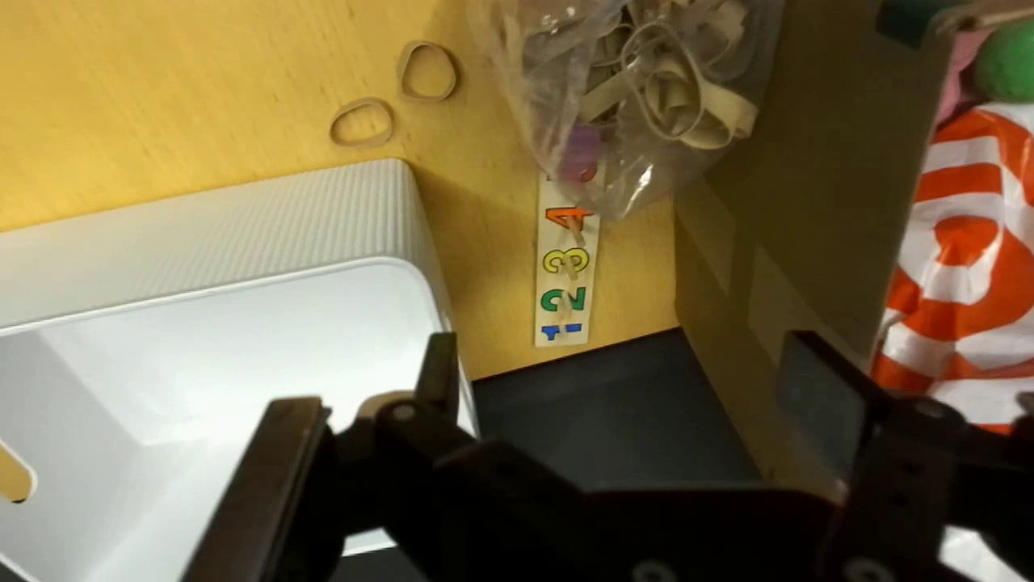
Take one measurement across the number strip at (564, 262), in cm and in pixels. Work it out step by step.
True span ≈ 5.4 cm
Opposite edges: (537, 262), (596, 263)
Span in the image = √((596 - 537)² + (263 - 262)²) = 59 px
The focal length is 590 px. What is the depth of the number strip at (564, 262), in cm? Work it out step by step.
Distance = focal length × true span / span in the image = 590 × 5.4 / 59 = 54.0 cm
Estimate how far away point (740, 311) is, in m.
0.417
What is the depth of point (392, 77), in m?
0.426
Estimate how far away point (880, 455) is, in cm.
9.2
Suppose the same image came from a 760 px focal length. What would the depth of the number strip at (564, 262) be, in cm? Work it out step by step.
Distance = focal length × true span / span in the image = 760 × 5.4 / 59 = 69.6 cm
